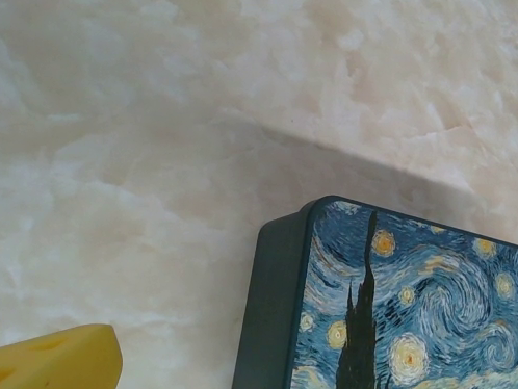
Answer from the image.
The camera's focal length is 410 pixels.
Before grasping the blue-and-yellow painted tin box at [410, 353], what lateral and vertical alignment move is needed?
1) left 2 inches, then up 3 inches
2) right 2 inches, then up 3 inches
3) right 2 inches, then down 3 inches
4) left 2 inches, then down 3 inches

3

By how much should the gripper move forward to bring its tips level with the blue-and-yellow painted tin box at [410, 353]?
1) 6 inches
2) 3 inches

2

